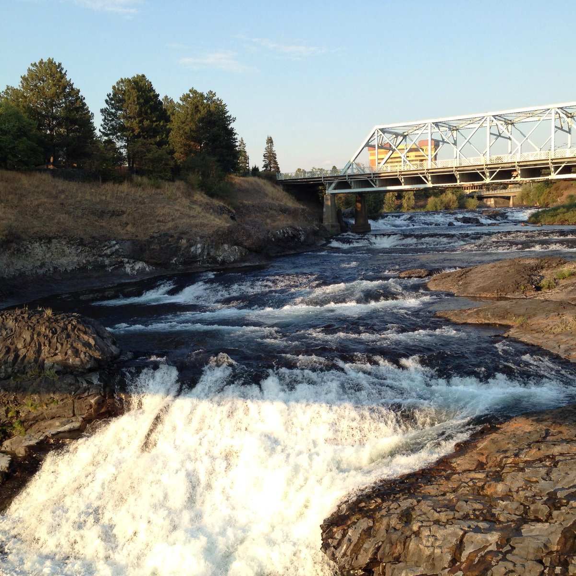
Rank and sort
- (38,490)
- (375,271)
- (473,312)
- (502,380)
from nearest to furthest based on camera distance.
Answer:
(38,490) → (502,380) → (473,312) → (375,271)

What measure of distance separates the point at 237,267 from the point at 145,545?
83.8 ft

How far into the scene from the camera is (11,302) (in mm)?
24057

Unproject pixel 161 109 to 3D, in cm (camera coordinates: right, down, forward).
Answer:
(-1266, -1785, 4967)

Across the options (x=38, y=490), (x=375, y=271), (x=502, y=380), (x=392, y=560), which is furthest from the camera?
(x=375, y=271)

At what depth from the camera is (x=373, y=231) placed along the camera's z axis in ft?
188

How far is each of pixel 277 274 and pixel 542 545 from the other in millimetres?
24008

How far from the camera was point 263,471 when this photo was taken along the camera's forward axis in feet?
32.0

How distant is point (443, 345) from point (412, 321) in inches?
113

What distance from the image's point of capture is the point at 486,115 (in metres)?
50.3

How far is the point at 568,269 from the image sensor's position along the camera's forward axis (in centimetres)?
2021

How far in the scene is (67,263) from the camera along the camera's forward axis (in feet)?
93.3

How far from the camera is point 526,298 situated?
18.7 meters

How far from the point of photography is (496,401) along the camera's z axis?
11035 millimetres

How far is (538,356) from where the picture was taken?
1318 cm

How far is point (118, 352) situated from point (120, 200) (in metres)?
25.3

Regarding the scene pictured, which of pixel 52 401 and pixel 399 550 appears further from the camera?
pixel 52 401

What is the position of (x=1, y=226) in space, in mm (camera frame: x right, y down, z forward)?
(-15696, -3340, 27225)

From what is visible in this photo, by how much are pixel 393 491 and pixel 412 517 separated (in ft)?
3.10

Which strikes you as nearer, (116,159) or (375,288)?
(375,288)

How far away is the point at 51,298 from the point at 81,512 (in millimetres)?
17818

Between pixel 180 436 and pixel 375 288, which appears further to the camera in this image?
pixel 375 288

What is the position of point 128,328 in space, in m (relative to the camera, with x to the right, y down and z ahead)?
(-5.98, 1.51, 18.67)
